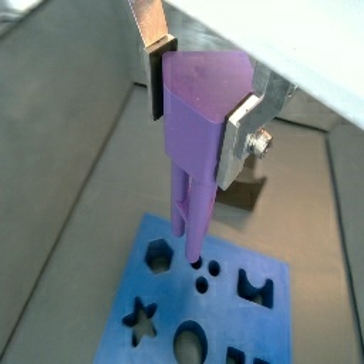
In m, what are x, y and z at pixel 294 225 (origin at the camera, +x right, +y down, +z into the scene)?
(0.222, 0.059, 0.418)

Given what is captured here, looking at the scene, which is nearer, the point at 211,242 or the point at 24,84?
the point at 211,242

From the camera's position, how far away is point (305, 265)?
0.38 meters

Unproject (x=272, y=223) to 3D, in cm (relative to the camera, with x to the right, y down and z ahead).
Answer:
(17.8, 5.7, 41.8)

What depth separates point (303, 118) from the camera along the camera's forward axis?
54.6 centimetres

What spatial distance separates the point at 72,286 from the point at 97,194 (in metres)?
0.14

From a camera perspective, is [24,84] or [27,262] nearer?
[27,262]

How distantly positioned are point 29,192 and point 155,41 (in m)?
0.32

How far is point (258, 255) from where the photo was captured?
33.3 cm

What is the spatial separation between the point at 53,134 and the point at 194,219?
13.02 inches

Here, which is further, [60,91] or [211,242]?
[60,91]

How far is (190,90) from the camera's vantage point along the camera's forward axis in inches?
5.54

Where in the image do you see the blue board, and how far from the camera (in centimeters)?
(171, 306), 29.3 centimeters

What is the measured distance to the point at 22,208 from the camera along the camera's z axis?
1.130ft

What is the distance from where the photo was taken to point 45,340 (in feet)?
1.02

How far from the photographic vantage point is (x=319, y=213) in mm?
432

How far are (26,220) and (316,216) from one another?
0.51 m

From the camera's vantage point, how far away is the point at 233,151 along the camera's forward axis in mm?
133
